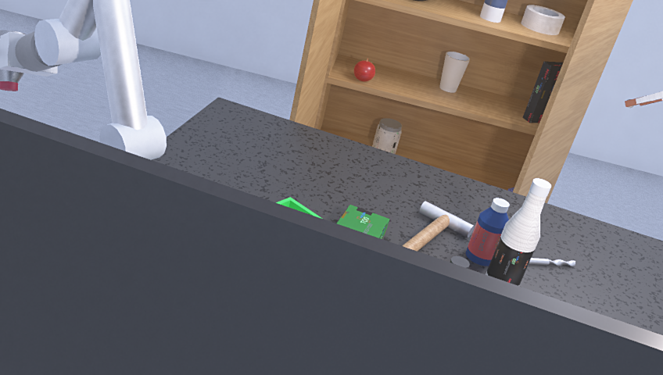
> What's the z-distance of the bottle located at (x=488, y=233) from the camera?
1.31 metres
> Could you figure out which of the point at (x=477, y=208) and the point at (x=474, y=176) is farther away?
the point at (x=474, y=176)
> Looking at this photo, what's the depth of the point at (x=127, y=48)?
1.04 metres
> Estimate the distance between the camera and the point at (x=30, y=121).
0.62 metres
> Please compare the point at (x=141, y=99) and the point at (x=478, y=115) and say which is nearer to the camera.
the point at (x=141, y=99)
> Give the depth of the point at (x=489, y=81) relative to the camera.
2.25 metres
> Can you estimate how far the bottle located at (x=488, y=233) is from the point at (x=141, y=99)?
0.65 metres
